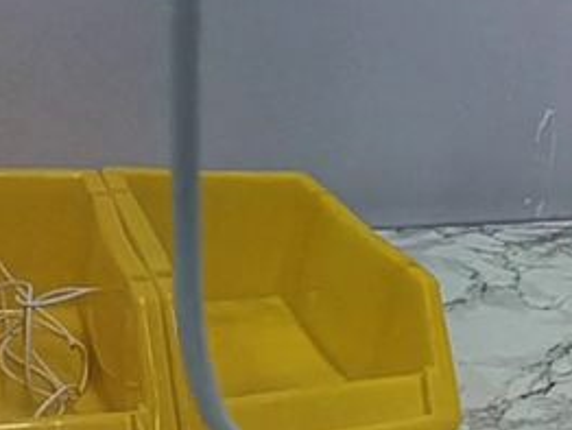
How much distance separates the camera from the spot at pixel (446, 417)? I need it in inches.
Around 11.6 in.
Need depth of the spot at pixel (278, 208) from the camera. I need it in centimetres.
Around 41.8 cm.
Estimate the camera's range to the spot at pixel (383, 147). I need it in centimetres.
Around 59.0 cm.
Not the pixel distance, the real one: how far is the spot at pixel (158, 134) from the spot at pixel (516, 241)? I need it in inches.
Around 11.9 in.
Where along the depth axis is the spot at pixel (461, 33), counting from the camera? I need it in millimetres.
Around 578 mm.
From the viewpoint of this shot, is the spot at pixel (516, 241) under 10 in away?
Nope.
